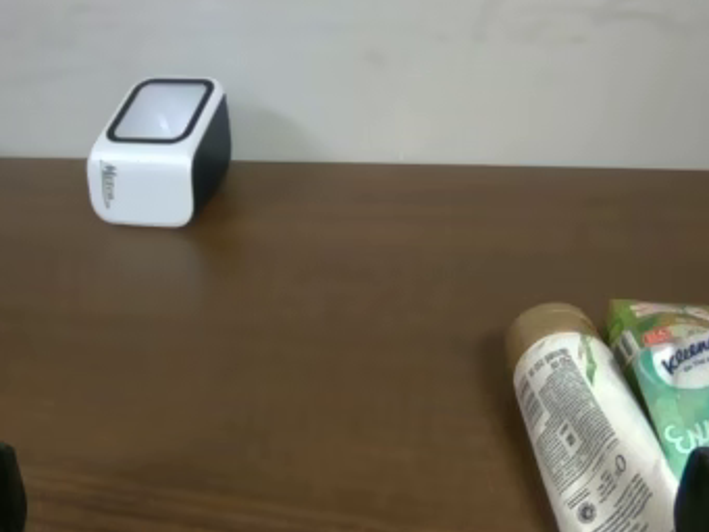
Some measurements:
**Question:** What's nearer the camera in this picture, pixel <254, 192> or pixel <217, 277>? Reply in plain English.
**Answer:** Looking at pixel <254, 192> and pixel <217, 277>, the camera sits closer to pixel <217, 277>.

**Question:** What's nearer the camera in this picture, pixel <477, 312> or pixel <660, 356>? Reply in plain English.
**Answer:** Looking at pixel <477, 312> and pixel <660, 356>, the camera sits closer to pixel <660, 356>.

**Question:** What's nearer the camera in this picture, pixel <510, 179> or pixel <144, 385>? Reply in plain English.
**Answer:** Looking at pixel <510, 179> and pixel <144, 385>, the camera sits closer to pixel <144, 385>.

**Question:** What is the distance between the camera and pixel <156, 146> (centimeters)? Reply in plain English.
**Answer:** Pixel <156, 146> has a depth from the camera of 52.4 cm.

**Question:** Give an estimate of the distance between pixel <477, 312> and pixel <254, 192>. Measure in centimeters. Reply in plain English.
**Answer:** The vector from pixel <477, 312> to pixel <254, 192> has a length of 25.3 cm.

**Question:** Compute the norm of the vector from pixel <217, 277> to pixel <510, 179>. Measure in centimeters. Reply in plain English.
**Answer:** A straight line from pixel <217, 277> to pixel <510, 179> would be 27.5 cm long.

